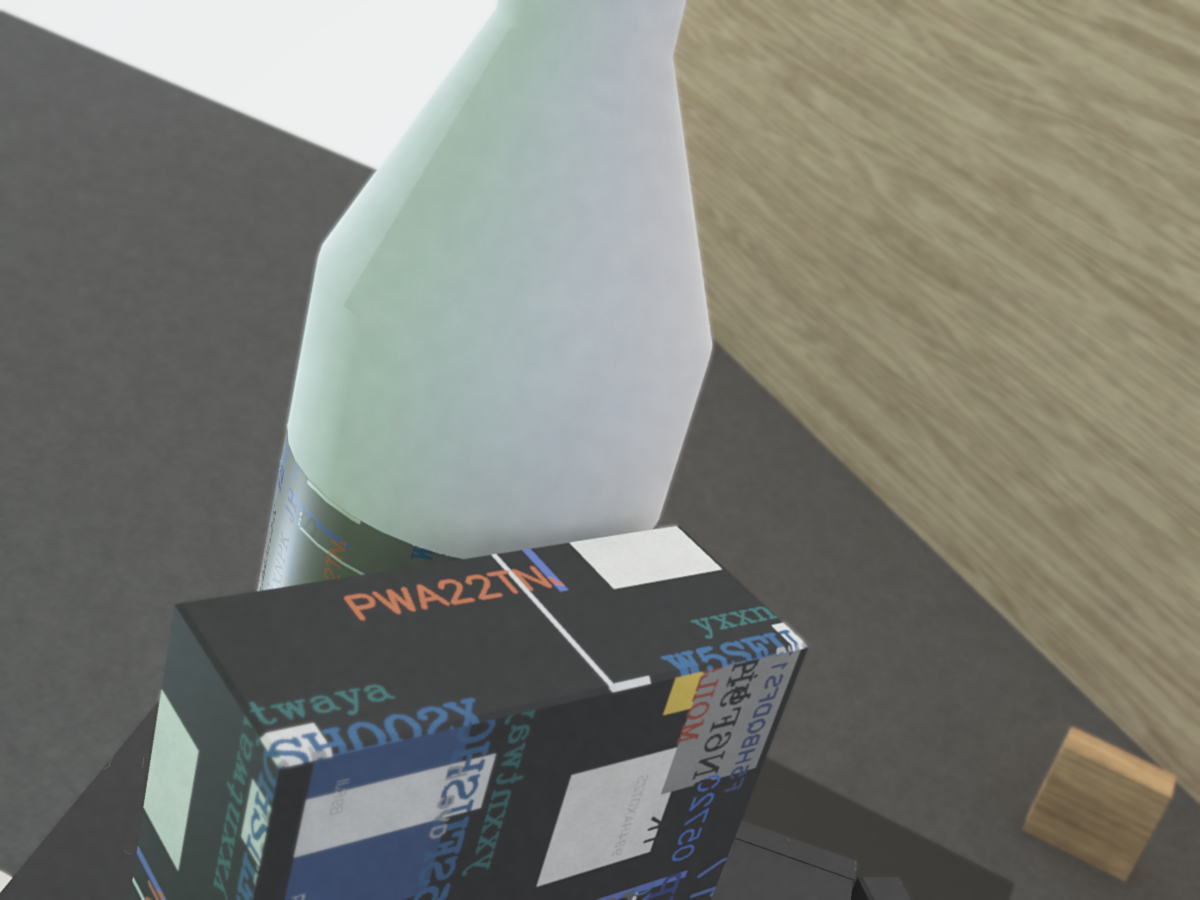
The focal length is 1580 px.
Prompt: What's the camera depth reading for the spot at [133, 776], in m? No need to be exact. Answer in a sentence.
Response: It's roughly 0.4 m from the lens.

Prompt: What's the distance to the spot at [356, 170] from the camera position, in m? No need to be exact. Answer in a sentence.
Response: It's 5.3 m away.

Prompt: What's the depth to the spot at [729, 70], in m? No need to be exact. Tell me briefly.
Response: About 4.7 m.

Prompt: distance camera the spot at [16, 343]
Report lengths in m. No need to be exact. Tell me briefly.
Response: Close to 3.7 m.

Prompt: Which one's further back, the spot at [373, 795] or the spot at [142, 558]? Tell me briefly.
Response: the spot at [142, 558]

